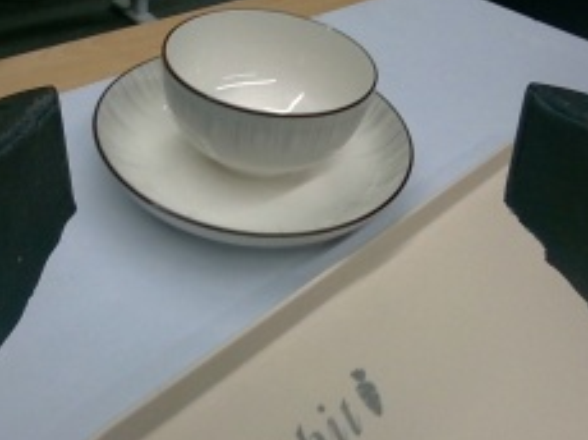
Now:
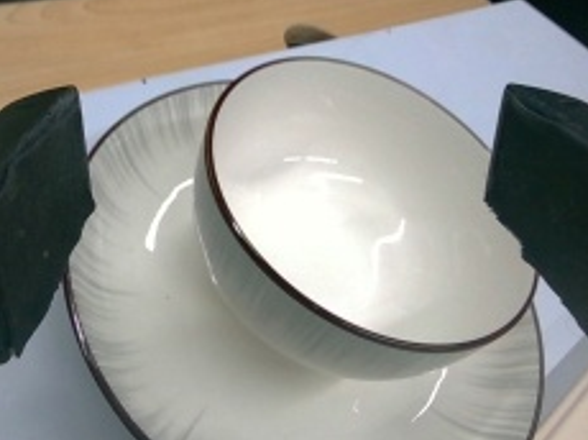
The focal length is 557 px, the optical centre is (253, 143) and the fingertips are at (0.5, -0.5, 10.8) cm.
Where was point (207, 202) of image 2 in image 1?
[175, 88]
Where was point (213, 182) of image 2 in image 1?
[176, 77]
